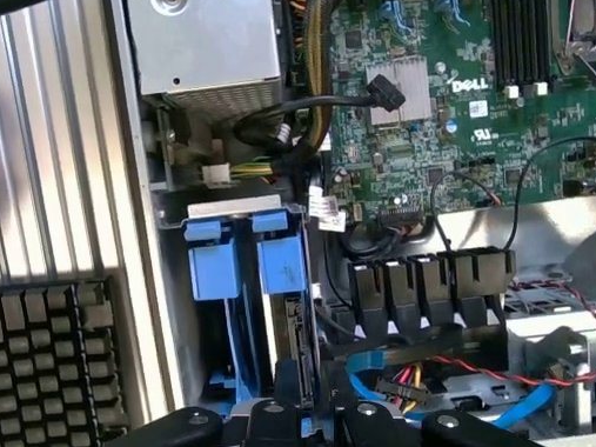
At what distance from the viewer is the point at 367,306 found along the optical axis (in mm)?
291

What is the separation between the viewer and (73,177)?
0.374 metres

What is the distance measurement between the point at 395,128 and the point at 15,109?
0.305 meters

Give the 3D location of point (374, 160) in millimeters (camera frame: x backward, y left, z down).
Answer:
(-357, -58, -47)

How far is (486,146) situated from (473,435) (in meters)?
0.303

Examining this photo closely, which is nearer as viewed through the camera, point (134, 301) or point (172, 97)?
point (172, 97)

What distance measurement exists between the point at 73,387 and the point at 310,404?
0.722ft

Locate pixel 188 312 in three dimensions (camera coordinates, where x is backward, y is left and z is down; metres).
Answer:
(-0.255, 0.062, 0.050)

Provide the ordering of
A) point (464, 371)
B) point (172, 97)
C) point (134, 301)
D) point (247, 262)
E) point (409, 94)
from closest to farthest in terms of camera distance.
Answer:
1. point (172, 97)
2. point (247, 262)
3. point (464, 371)
4. point (409, 94)
5. point (134, 301)

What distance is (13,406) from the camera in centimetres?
35.3

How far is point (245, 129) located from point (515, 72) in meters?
0.208

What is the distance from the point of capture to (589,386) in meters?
0.228

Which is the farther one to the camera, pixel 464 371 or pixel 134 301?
pixel 134 301

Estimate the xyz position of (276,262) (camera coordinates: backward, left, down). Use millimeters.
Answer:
(-223, 10, 19)

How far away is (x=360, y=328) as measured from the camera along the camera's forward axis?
0.288 m

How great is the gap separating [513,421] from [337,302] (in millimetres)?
167

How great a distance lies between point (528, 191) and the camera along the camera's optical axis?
1.205ft

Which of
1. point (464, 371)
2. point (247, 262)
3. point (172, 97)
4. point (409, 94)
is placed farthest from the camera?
point (409, 94)

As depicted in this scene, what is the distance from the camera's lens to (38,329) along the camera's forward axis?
34.9cm

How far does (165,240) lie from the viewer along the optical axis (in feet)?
0.699

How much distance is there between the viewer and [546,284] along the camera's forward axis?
35.2cm

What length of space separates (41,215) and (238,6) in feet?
0.898
